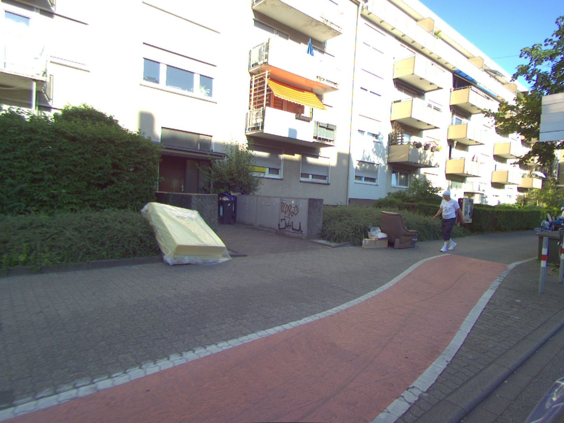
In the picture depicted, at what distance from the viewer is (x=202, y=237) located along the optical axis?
21.2 feet

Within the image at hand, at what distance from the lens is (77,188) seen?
24.9 ft

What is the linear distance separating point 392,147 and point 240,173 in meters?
13.4

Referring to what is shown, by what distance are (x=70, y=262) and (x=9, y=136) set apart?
3210mm

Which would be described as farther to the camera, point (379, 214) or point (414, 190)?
point (414, 190)

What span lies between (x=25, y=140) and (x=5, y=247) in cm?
282

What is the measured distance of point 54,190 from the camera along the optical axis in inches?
288

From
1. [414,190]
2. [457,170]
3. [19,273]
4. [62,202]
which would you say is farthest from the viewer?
[457,170]

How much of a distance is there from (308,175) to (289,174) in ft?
5.81

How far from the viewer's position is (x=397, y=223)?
9784 mm

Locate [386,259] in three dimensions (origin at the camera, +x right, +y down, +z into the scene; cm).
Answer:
(234, 104, 781)

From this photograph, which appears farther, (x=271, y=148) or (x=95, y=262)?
(x=271, y=148)

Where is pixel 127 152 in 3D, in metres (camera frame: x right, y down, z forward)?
(-3.54, -1.30, 8.05)

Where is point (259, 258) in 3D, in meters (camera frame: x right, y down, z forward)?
(-0.45, 0.93, 7.11)

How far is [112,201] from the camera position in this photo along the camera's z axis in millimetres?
8136

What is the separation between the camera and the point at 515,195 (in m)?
40.1

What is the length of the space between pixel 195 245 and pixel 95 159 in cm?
339

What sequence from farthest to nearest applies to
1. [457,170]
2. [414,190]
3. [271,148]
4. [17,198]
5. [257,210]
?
[457,170] → [414,190] → [271,148] → [257,210] → [17,198]

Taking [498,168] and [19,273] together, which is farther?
[498,168]

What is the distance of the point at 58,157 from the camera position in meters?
7.24

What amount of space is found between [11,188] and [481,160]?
103 ft

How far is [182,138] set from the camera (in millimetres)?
13696

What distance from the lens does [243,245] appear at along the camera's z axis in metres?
8.49
